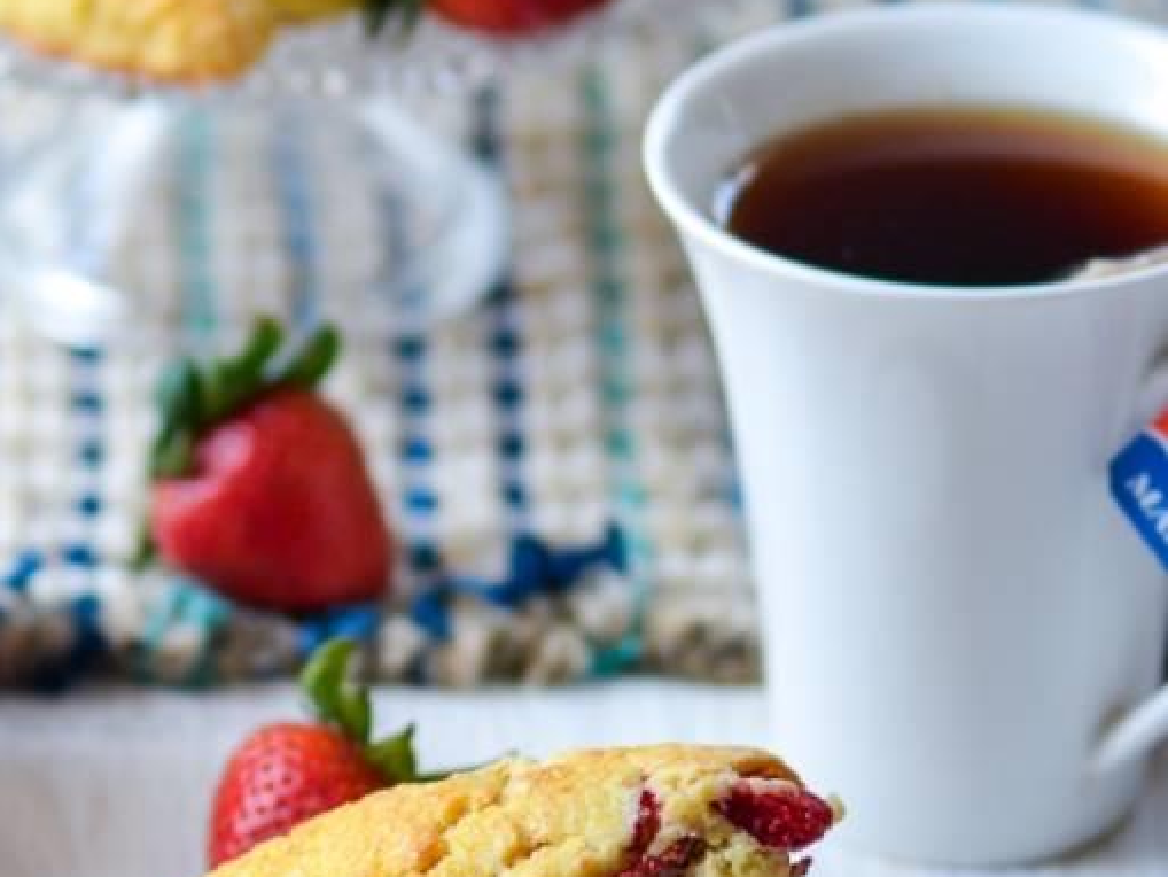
Q1. Work out how far the strawberry leaf @ (230, 389) is from the camera's viewpoint.
1) 0.416 meters 2) 0.901 meters
A1. 2

Q2. Could you figure out which of the spot at (76, 786) and the glass cake stand @ (242, 150) is farther away?
1) the glass cake stand @ (242, 150) 2) the spot at (76, 786)
A2. 1

Q3. Camera-to-fresh strawberry @ (267, 480) range?
1) 0.895 meters 2) 0.309 meters 3) 0.526 meters 4) 1.522 meters
A3. 1

